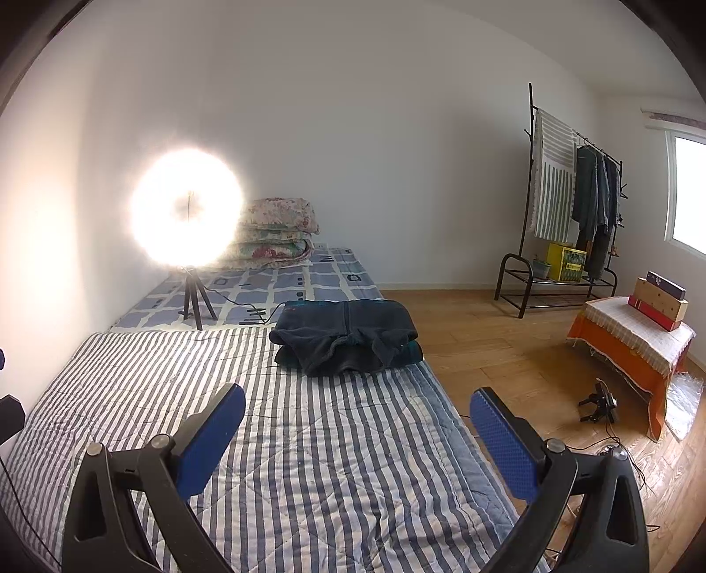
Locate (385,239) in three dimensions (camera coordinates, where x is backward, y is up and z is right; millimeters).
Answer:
(-1842, 444, 207)

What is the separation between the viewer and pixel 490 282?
6.888 ft

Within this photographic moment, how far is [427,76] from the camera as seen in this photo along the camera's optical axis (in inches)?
54.13

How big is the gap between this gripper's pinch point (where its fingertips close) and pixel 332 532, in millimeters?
284

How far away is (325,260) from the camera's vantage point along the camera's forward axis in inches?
56.27

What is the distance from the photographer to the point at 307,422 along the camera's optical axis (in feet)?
1.406

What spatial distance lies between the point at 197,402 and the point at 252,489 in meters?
0.224

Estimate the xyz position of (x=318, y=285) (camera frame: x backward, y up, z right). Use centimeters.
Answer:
(-107.1, 7.2, -14.8)

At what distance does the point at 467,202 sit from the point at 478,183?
0.187 metres

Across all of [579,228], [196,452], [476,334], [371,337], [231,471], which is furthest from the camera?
[579,228]

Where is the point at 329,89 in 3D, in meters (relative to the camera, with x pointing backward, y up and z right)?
(-1.355, 1.401, -0.171)

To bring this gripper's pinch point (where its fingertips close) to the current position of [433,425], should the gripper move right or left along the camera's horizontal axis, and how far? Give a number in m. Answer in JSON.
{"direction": "right", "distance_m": 0.136}

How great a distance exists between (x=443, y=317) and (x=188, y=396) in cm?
143.6

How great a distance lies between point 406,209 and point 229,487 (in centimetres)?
182.7

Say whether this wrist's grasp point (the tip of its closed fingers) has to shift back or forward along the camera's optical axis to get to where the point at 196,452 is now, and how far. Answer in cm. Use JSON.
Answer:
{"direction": "back", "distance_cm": 5.7}

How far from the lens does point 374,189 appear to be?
1691 mm

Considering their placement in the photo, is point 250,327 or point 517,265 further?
point 517,265

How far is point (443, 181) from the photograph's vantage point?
173.3 centimetres

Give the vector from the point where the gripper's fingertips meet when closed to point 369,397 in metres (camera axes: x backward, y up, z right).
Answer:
(-0.369, -0.142, 0.025)

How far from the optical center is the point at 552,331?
140.1cm

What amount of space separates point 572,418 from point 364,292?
1.019 meters

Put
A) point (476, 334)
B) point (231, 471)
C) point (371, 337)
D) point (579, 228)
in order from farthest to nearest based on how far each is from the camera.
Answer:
1. point (579, 228)
2. point (476, 334)
3. point (371, 337)
4. point (231, 471)

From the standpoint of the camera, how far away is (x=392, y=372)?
1.874ft

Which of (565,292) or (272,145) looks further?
(565,292)

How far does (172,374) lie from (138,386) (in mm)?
93

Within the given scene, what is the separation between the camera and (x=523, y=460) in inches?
2.72

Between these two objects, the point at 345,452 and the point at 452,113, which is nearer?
the point at 345,452
